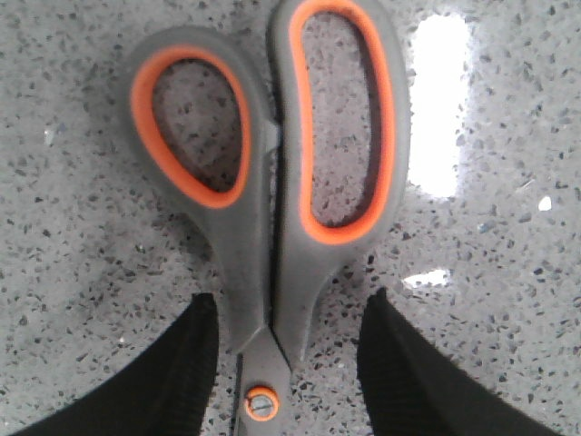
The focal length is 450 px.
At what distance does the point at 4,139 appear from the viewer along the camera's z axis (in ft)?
0.443

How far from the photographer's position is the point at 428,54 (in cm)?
12.3

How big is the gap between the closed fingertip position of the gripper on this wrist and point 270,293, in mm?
18

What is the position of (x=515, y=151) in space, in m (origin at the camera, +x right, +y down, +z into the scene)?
(0.063, -0.014, 0.127)

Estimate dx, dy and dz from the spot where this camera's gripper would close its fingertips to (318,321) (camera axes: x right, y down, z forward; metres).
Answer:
(0.009, 0.005, 0.025)

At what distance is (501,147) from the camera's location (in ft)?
0.416

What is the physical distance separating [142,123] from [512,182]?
0.105 meters

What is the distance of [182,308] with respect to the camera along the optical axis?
143 mm

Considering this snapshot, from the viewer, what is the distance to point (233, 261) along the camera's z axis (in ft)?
0.422

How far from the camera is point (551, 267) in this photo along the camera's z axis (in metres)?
0.133

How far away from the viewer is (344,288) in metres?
0.139

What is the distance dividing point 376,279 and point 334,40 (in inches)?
2.80

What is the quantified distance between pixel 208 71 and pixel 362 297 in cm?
8.2

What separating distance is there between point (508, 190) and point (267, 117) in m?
0.072

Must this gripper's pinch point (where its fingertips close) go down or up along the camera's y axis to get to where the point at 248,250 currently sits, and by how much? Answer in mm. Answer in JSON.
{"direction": "up", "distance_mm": 19}

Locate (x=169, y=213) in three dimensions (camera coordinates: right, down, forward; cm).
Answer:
(-3.7, 0.4, 13.7)

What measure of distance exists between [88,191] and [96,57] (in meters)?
0.039

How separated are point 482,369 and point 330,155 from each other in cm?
8.2

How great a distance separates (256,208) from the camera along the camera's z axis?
124mm

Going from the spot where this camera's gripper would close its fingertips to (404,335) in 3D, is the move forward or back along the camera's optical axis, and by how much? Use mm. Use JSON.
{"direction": "back", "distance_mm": 24}

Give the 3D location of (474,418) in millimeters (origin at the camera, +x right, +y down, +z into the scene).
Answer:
(27, 32, 66)

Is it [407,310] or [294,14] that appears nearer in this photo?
[294,14]

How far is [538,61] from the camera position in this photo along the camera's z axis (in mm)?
122
